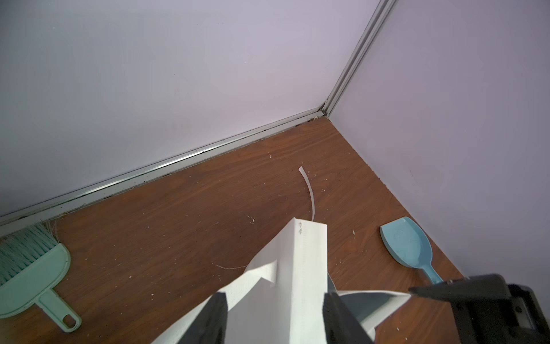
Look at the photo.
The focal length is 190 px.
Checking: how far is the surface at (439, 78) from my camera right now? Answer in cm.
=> The surface at (439, 78) sits about 46.7 cm away.
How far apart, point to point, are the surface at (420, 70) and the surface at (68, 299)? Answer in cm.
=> They're about 87.2 cm apart.
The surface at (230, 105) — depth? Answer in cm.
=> It's roughly 47.3 cm from the lens.
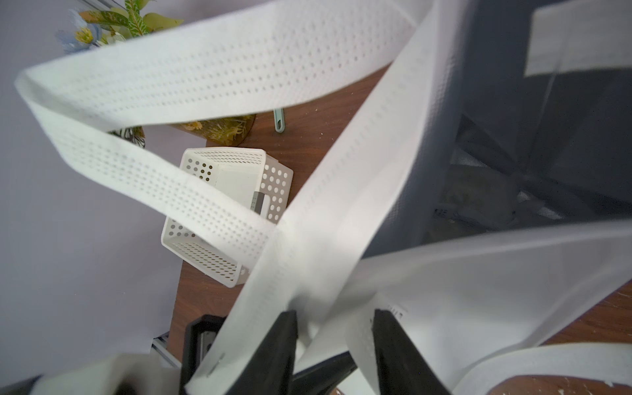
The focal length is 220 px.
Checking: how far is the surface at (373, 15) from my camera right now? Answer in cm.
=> The surface at (373, 15) sits about 6.1 cm away.
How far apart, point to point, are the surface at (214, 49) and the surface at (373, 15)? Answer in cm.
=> They're about 4.8 cm apart.
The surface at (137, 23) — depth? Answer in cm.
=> It's roughly 32.1 cm from the lens.
